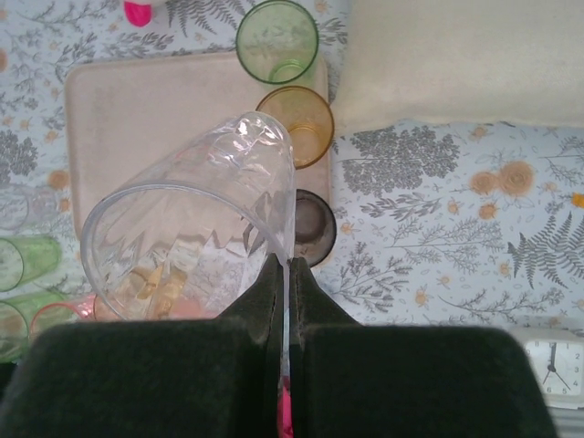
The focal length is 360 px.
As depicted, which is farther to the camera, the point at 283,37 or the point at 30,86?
the point at 30,86

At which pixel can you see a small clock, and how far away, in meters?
(552, 366), 0.453 meters

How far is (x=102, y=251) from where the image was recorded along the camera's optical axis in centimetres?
15.2

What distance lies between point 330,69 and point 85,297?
1.591 ft

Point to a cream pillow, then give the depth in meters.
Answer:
(455, 59), 0.357 meters

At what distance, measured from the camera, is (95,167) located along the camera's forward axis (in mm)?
528

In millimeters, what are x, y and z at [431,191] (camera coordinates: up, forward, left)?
(36, 484, -186)

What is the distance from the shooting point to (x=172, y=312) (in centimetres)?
17.0

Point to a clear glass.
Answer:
(192, 228)

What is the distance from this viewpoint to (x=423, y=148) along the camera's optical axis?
0.481m

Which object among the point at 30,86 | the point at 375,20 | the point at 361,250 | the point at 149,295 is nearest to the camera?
the point at 149,295

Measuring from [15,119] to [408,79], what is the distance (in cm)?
56.9

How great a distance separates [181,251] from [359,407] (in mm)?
169

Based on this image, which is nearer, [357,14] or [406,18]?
[406,18]

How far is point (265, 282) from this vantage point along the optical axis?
10.9 cm

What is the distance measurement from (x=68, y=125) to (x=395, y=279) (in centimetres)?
52.6

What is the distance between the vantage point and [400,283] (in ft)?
1.628

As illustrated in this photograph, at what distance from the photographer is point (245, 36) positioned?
362 millimetres

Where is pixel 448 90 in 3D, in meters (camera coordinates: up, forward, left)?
(0.133, 0.373, -0.162)

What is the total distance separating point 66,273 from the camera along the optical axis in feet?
1.799
